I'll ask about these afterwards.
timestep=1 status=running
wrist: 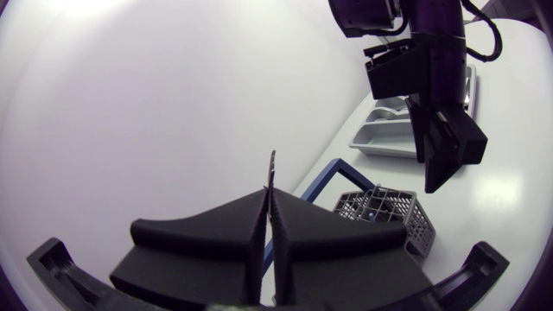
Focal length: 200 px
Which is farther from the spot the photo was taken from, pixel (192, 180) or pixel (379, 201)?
pixel (192, 180)
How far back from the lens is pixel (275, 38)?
about 81.3 cm
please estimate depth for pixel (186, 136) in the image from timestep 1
about 71.4 cm
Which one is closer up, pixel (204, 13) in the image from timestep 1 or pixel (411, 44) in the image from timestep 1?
pixel (411, 44) in the image from timestep 1
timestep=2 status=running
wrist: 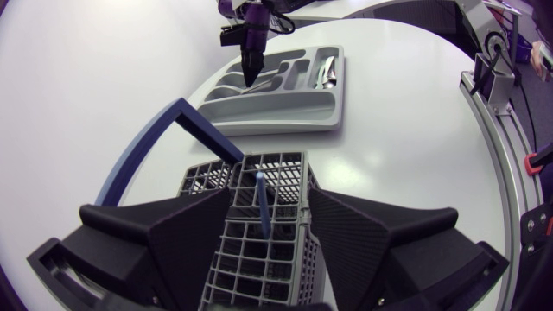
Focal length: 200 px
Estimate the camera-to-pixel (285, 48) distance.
about 64.4 cm
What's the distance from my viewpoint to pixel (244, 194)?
about 17.1 cm
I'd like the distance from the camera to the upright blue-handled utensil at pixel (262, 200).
about 10.6 cm
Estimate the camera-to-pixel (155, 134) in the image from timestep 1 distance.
about 68.5 cm
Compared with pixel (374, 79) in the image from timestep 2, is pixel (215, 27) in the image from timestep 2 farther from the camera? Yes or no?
yes
